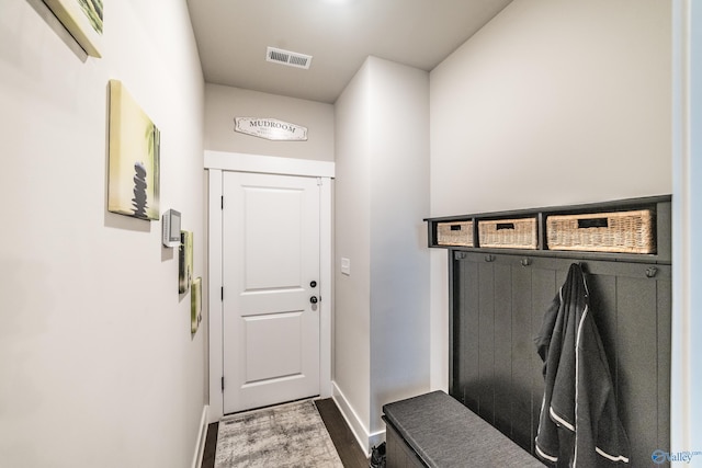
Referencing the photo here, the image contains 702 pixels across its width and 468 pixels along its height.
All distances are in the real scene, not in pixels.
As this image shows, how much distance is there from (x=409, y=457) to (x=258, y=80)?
2.78 meters

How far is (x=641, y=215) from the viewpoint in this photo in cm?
92

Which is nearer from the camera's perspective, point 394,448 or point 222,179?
point 394,448

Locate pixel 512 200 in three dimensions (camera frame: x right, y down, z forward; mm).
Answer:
(900, -189, 1596)

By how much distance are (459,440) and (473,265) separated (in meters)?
0.94

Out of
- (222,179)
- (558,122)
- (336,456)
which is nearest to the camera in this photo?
(558,122)

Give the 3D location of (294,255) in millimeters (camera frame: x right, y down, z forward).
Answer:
(-520, 202, 2639)

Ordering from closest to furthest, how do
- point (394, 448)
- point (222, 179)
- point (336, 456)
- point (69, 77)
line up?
point (69, 77) < point (394, 448) < point (336, 456) < point (222, 179)

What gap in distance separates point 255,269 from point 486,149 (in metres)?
2.02

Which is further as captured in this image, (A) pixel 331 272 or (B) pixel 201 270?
(A) pixel 331 272

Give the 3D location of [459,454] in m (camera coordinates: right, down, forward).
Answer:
(0.50, 1.01, 1.32)

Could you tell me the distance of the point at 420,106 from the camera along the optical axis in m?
2.20

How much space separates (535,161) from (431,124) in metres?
0.94

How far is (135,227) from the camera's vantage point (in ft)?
2.74

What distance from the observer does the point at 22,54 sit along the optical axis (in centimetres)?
41

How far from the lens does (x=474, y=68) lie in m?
1.86

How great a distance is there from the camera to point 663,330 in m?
1.01

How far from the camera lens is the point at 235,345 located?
2.46m

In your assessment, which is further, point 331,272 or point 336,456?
point 331,272

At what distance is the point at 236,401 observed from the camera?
95.7 inches

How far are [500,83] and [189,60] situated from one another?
1.81 m

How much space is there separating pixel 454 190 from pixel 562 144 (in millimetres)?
708

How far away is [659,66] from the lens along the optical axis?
40.6 inches
